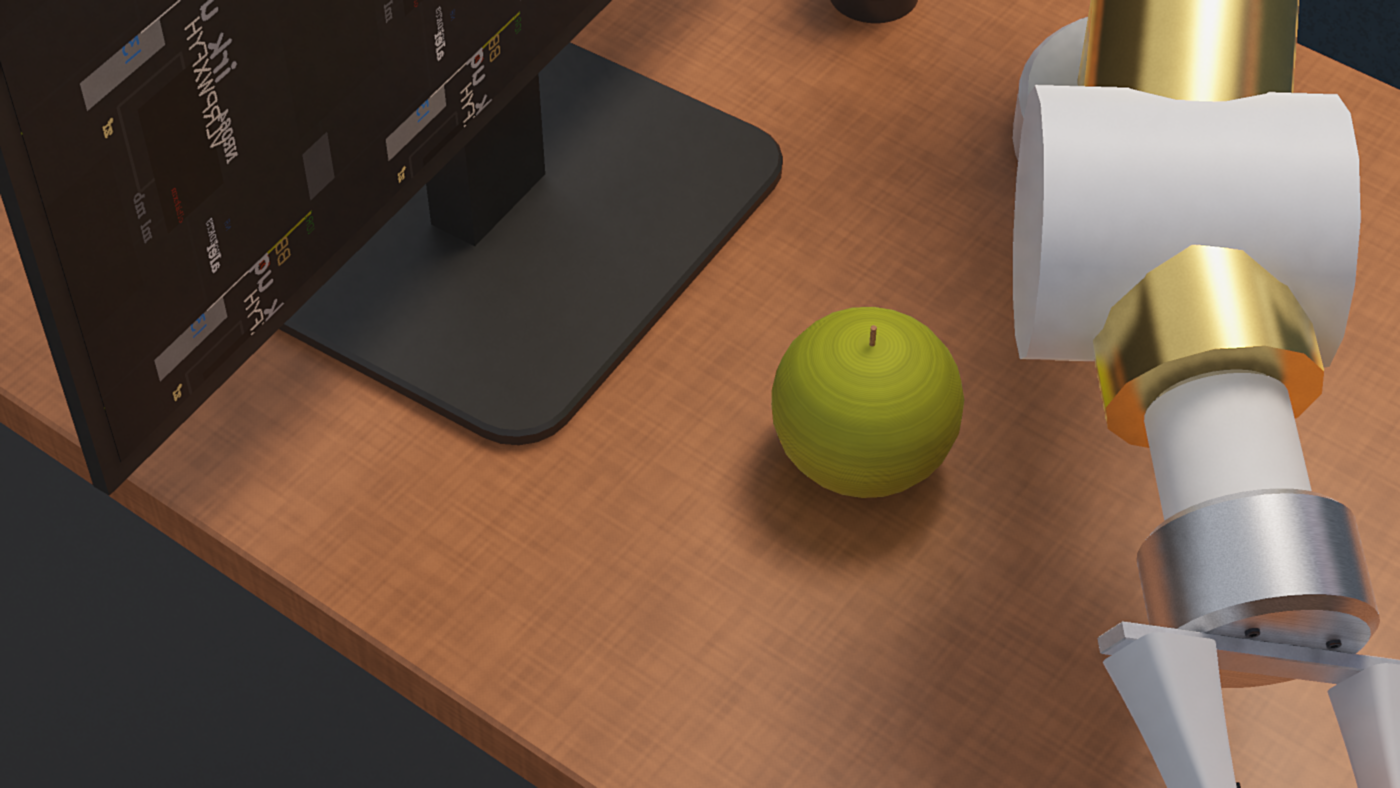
the monitor at (303, 154) distance to camera	91.0 centimetres.
camera depth of the spot at (464, 356)	104.4 centimetres.
the spot at (508, 351) distance from viewpoint	104.6 centimetres.
the spot at (1341, 425) distance to camera	103.3 centimetres.
lens-to-spot at (482, 140) distance	104.9 centimetres.
the spot at (998, 308) range from camera	107.6 centimetres.
point-to-point distance the monitor at (303, 154)–the spot at (998, 308)	33.4 centimetres.
